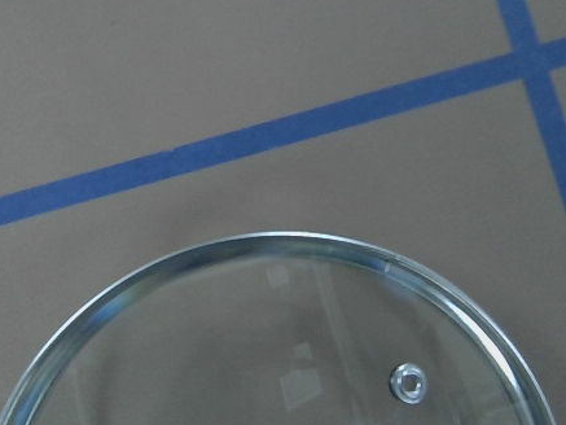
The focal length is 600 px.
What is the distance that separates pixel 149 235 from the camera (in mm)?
208

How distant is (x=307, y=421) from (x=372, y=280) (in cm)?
5.2

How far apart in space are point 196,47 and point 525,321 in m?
0.15

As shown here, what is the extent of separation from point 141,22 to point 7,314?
11.3cm

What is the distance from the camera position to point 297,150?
212mm

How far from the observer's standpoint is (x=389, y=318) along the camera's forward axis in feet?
0.67

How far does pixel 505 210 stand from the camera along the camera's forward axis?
21.5cm

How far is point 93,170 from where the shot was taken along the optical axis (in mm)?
209

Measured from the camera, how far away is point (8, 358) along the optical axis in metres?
0.20

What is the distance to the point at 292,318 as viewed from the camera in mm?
204

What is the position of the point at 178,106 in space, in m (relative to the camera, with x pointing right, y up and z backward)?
(-0.037, 0.037, -0.211)

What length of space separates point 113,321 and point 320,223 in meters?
0.08

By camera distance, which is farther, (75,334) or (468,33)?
(468,33)

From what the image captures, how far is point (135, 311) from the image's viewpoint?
202 millimetres

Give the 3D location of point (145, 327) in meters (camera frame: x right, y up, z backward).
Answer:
(-0.047, -0.039, -0.202)

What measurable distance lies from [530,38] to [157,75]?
0.13 m

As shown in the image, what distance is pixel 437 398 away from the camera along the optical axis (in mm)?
204

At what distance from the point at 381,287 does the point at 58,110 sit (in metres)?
0.13

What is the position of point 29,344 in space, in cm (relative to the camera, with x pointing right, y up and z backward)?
(-8.8, -4.6, -20.4)
